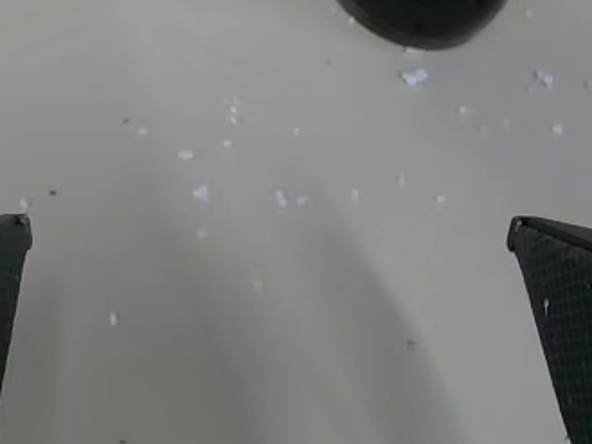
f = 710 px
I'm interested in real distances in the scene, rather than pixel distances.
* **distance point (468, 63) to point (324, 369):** 12.2 centimetres.
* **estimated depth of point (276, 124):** 19.7 centimetres.
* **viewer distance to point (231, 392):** 15.1 centimetres.
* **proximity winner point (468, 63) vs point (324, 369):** Point (324, 369).
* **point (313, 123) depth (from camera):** 20.1 centimetres.
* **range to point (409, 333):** 17.1 centimetres.
